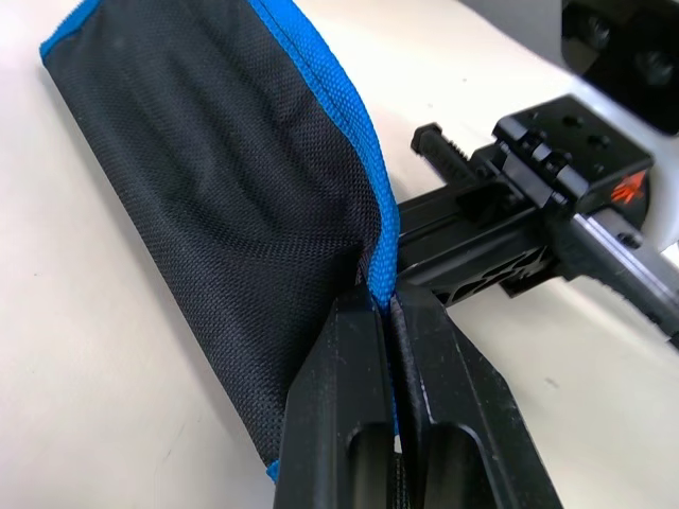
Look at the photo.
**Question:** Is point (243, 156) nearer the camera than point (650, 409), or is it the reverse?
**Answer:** point (243, 156)

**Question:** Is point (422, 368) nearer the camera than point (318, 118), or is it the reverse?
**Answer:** point (422, 368)

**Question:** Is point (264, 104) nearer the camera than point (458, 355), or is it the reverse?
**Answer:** point (458, 355)

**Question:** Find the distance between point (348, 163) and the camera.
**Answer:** roughly 106 mm

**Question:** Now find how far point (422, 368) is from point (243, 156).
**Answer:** roughly 88 mm

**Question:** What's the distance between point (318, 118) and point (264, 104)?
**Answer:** roughly 24 mm

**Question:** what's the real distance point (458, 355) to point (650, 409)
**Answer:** roughly 168 mm

